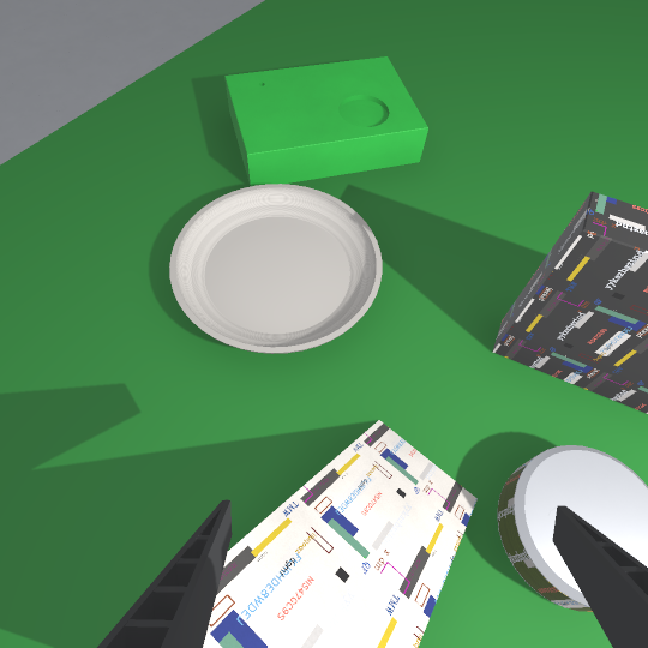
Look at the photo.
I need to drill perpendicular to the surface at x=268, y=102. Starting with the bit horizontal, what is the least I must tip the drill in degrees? 90
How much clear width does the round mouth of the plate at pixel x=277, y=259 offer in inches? 5.8
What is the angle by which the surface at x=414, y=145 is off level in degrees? 90
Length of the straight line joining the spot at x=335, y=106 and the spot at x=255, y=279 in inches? 7.1
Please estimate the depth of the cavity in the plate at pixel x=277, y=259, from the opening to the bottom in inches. 0.6
